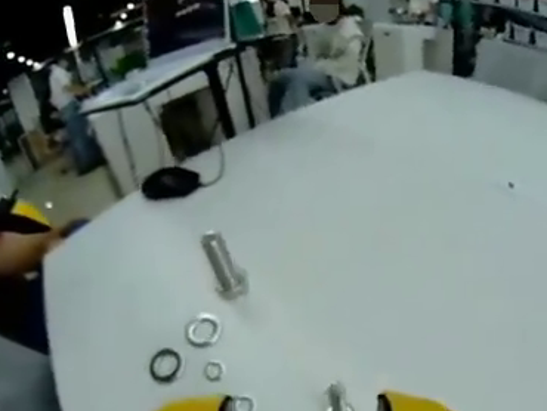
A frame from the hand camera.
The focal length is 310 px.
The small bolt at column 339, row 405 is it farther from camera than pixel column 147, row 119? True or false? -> False
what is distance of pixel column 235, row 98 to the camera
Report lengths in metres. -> Depth: 2.199 m.
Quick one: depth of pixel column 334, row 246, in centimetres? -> Estimated at 32.5 cm.
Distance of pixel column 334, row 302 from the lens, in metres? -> The camera is 0.265 m from pixel column 334, row 302.
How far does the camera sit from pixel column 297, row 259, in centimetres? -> Roughly 32.0 cm from the viewpoint.
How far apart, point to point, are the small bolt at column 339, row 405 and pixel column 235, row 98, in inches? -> Looks like 88.8 in.
